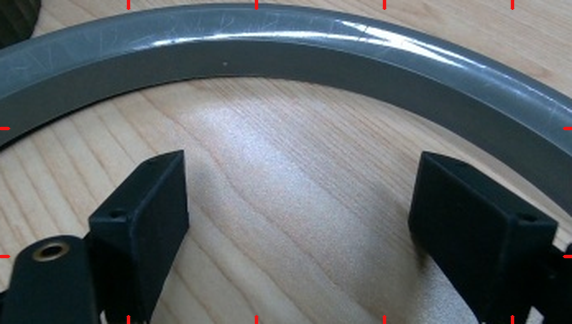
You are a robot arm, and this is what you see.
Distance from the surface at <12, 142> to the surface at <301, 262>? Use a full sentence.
Measured point to point, the surface at <301, 262> and the surface at <12, 142> are 105 mm apart.
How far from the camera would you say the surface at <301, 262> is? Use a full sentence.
The camera is separated from the surface at <301, 262> by 101 mm.
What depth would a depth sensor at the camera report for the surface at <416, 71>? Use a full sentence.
The distance between the lens and the surface at <416, 71> is 115 mm.
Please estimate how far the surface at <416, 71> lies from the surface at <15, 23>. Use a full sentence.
The vector from the surface at <416, 71> to the surface at <15, 23> has a length of 147 mm.
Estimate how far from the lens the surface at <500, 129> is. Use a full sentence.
Looking through the camera, the surface at <500, 129> is about 115 mm away.
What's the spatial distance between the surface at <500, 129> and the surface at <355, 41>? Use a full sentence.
The real-world distance between the surface at <500, 129> and the surface at <355, 41> is approximately 53 mm.
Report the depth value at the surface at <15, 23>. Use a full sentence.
The surface at <15, 23> lies at roughly 129 mm from the camera.
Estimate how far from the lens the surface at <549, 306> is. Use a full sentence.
From the viewpoint of this photo, the surface at <549, 306> is 64 mm away.
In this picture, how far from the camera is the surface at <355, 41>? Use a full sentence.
The depth of the surface at <355, 41> is 118 mm.
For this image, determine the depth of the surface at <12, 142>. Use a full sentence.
The surface at <12, 142> is at a depth of 115 mm.
